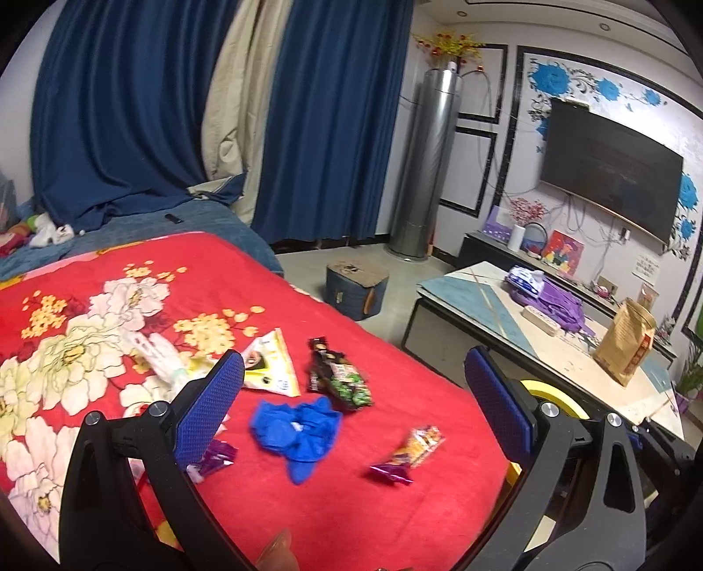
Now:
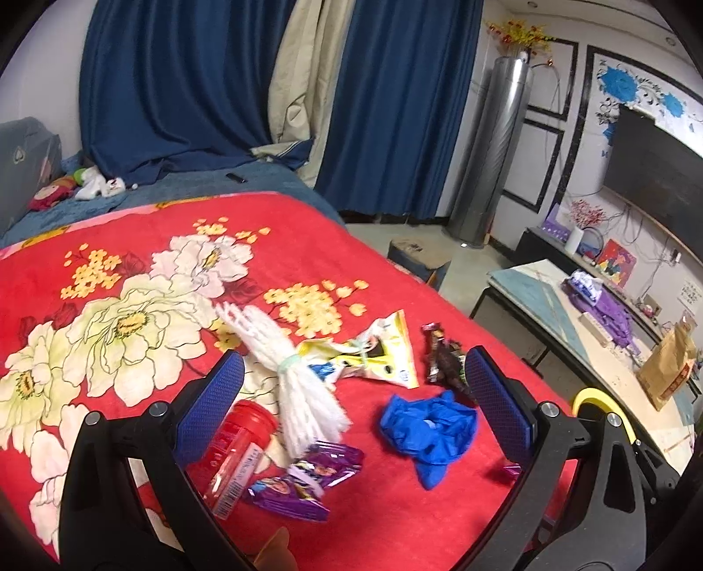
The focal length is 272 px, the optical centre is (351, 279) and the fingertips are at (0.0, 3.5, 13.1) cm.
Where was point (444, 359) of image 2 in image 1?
[319, 369]
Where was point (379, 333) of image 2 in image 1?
[260, 349]
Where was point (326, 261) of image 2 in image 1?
[230, 291]
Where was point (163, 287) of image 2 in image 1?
[98, 324]
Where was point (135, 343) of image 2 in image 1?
[76, 368]
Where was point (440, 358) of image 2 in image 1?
[317, 368]
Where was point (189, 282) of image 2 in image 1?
[117, 319]
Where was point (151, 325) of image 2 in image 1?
[87, 354]
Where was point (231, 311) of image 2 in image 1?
[137, 337]
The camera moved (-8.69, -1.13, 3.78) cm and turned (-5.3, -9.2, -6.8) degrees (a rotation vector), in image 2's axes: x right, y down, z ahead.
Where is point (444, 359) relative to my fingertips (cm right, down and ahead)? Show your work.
In image 1: (319, 369)
Lens distortion: too large to triangulate
Estimated depth ≈ 24.2 cm
Right of the camera ≈ 8.9 cm
Down from the camera ≈ 7.7 cm
Offset = (right, down, depth) - fingertips = (8.9, 7.7, 24.2) - (0.0, 3.5, 13.1) = (8.9, 4.2, 11.1) cm
Between the fingers? no
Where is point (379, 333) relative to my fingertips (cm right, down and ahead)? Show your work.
In image 1: (260, 349)
Lens distortion: too large to triangulate
Estimated depth ≈ 25.6 cm
Right of the camera = (x - centre x) · depth / focal length = (379 - 351) · 25.6 / 272 = 2.6 cm
Down from the camera = (y - centre y) · depth / focal length = (333 - 279) · 25.6 / 272 = 5.1 cm
Offset = (right, down, depth) - fingertips = (2.6, 5.1, 25.6) - (0.0, 3.5, 13.1) = (2.6, 1.6, 12.5) cm
Between the fingers? no
